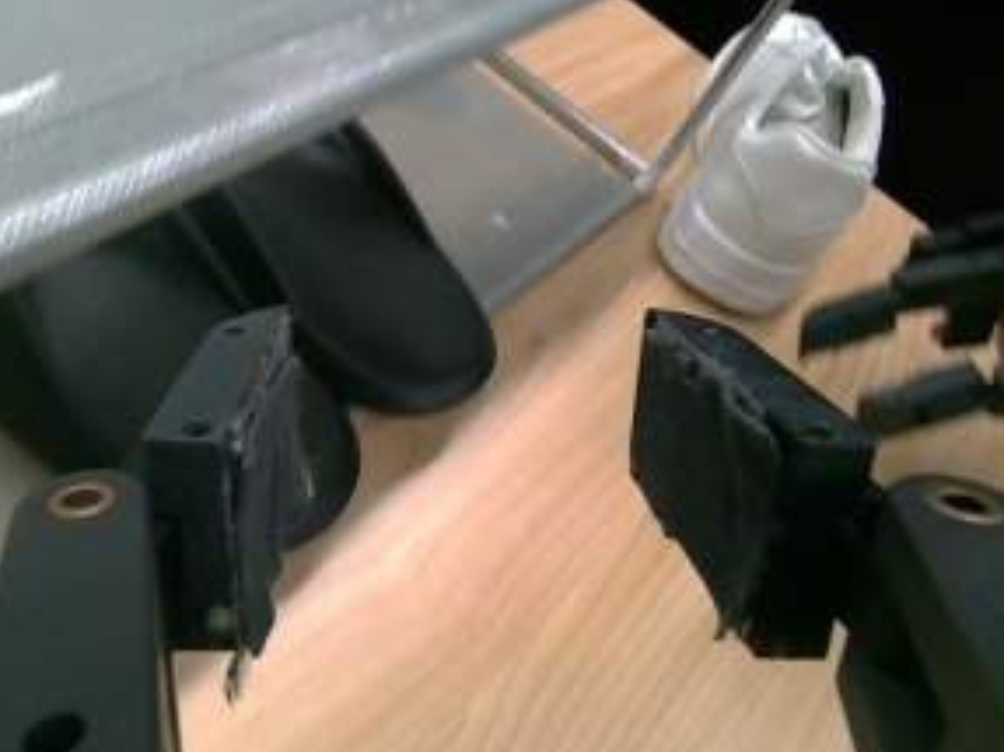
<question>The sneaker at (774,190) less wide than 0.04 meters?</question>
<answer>No.</answer>
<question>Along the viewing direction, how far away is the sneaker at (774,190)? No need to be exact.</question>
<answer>I'd say 0.37 meters.</answer>
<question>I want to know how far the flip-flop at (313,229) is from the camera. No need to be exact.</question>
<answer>Around 0.34 meters.</answer>
